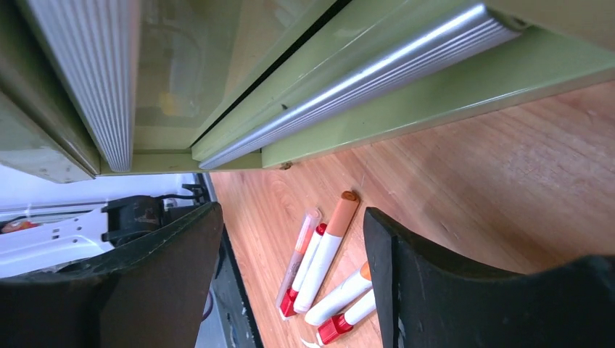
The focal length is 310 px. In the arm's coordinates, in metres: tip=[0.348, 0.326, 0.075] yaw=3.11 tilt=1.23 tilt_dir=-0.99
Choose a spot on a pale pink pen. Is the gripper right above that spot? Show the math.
Pale pink pen: pixel (312, 217)
Where the gripper would land: (381, 203)
Error right in the image ≈ -0.066 m
Error up in the image ≈ -0.016 m
Image right, in the arm's axes = (cos(yaw), sin(yaw)) = (cos(3.11), sin(3.11)) = (-1.000, 0.032)
Image up, in the arm's axes = (-sin(yaw), cos(yaw)) = (-0.032, -1.000)
Move = error right × image right + error up × image up = -0.066 × (-1.000, 0.032) + (-0.016) × (-0.032, -1.000) = (0.067, 0.014) m
New position = tip + move = (0.348, 0.326) + (0.067, 0.014) = (0.415, 0.340) m
Distance to move = √(0.067² + 0.014²) = 0.068 m
Lined up (within 0.02 m)? 0.068 ≥ 0.02, so no
